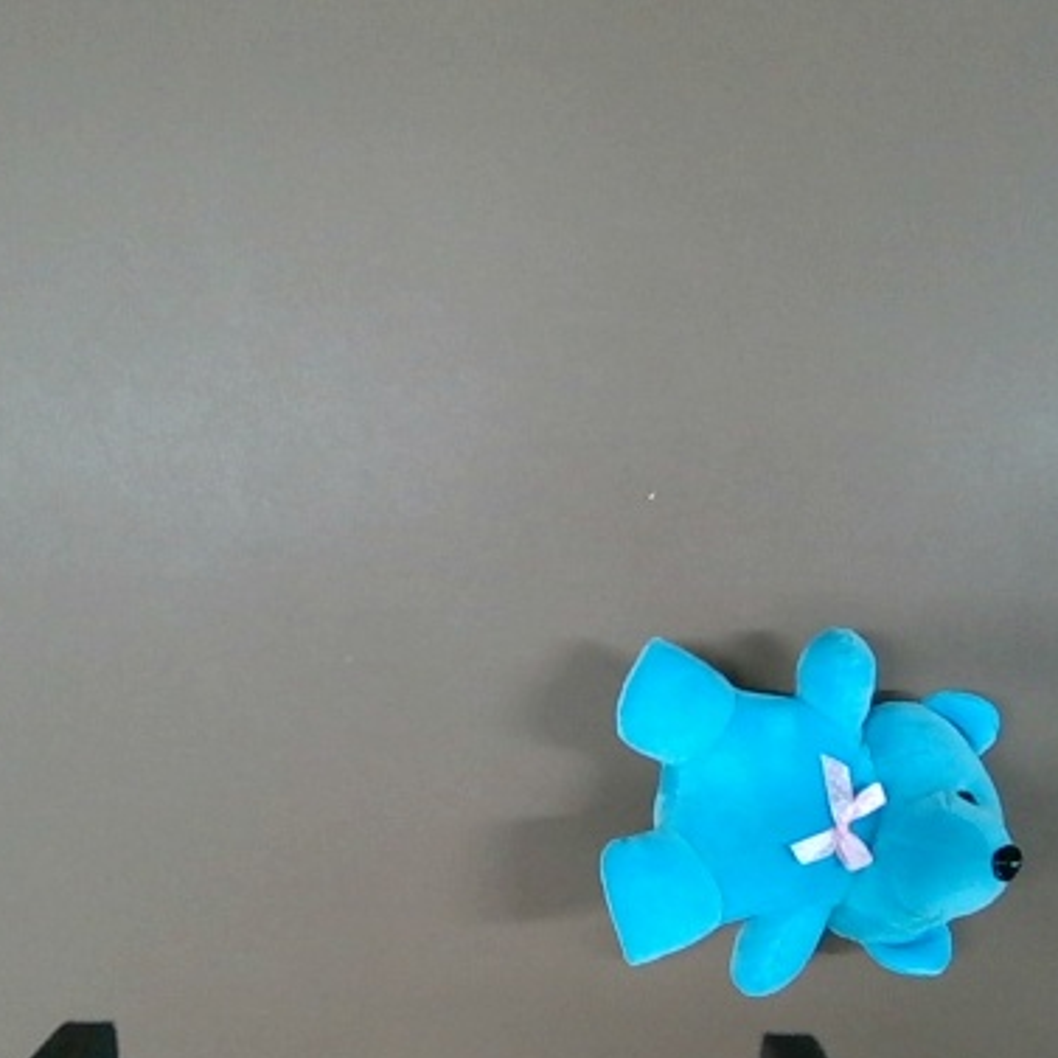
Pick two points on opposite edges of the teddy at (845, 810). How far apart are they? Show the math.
Actual size ≈ 16.6 cm
Endpoints: (655, 820), (1000, 803)
Size in pixels = √((1000 - 655)² + (820 - 803)²) = 345 px
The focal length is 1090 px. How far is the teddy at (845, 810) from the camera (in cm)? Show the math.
Depth = focal length · actual size / size in pixels = 1090 · 16.6 / 345 = 52.4 cm
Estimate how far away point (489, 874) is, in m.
0.57
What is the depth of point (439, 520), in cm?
53.9
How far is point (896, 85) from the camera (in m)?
0.50
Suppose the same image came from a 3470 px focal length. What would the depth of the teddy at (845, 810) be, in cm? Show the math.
Depth = focal length · actual size / size in pixels = 3470 · 16.6 / 345 = 167.0 cm
